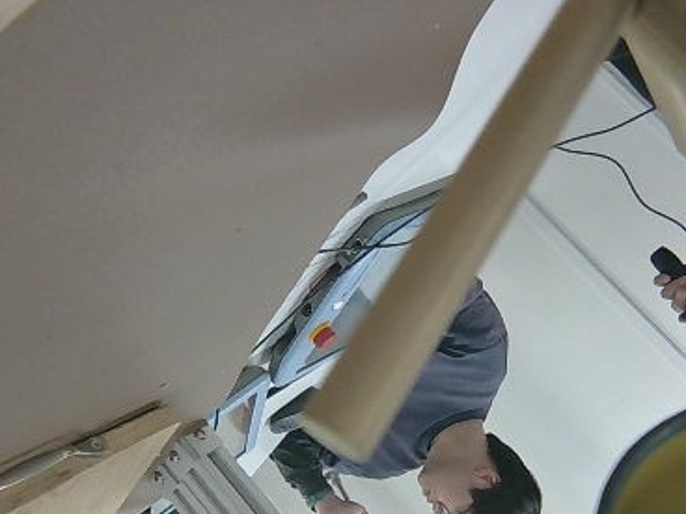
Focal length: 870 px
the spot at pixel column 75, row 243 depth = 0.342 metres
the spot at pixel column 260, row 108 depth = 0.365 metres
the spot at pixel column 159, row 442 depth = 0.575 metres
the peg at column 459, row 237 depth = 0.109 metres
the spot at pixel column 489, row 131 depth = 0.118 metres
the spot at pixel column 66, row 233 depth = 0.331 metres
